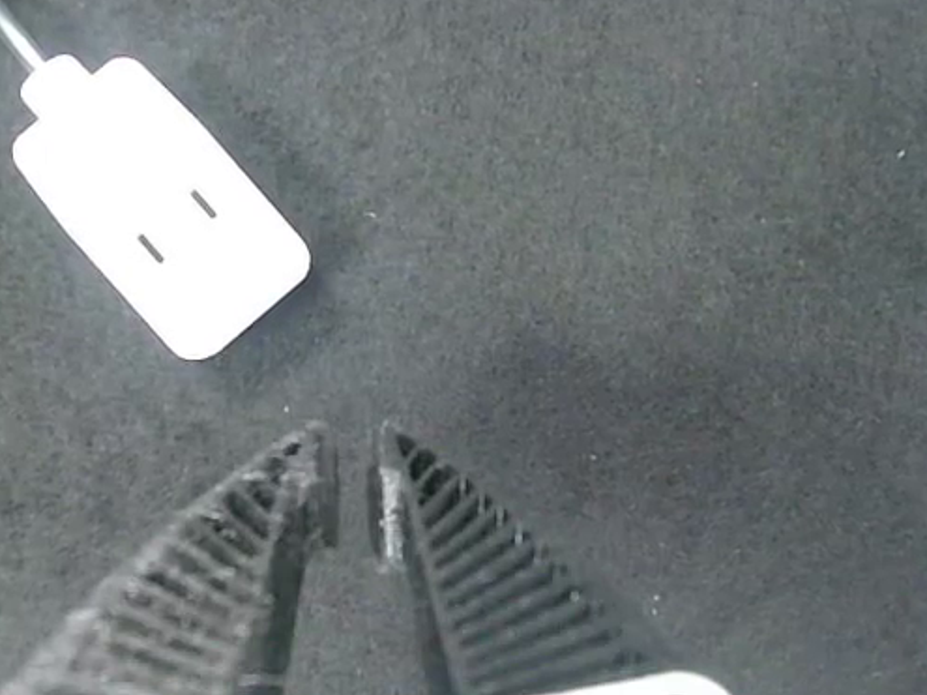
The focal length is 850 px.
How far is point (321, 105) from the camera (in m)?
0.17
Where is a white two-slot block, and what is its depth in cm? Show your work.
Position in the image: (161, 203)
Edge pixels: (17, 170), (138, 61)
Apparent size = sqrt((138 - 17)**2 + (170 - 61)**2) = 163 px
True size ~ 2.9 cm
Distance = focal length * true size / apparent size = 850 * 2.9 / 163 = 15.1 cm
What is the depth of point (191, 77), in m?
0.17
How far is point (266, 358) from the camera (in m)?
0.17
